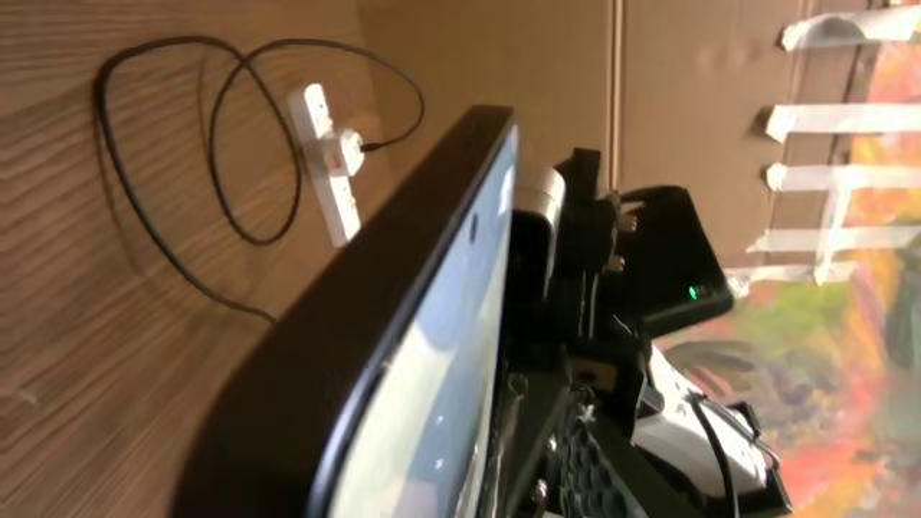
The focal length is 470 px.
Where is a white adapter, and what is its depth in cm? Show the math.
Location: (334, 153)
Opposite edges: (310, 170), (363, 153)
Apparent span = √((363 − 310)² + (170 − 153)²) = 56 px
Real span ≈ 6.8 cm
Depth = focal length × real span ÷ apparent span = 470 × 6.8 ÷ 56 = 57.1 cm
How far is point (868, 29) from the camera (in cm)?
75.6
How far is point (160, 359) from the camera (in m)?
0.320
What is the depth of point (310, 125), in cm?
54.4
